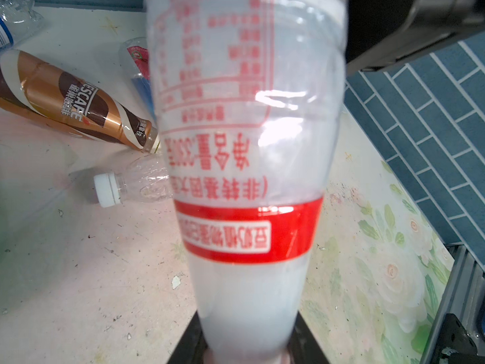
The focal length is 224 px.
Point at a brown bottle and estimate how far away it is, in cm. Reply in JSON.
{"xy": [72, 103], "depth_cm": 22.6}
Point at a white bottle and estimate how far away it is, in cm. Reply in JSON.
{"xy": [245, 172], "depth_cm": 4.8}
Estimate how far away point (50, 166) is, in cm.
24.6
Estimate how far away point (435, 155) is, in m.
0.538
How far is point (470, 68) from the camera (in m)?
0.444
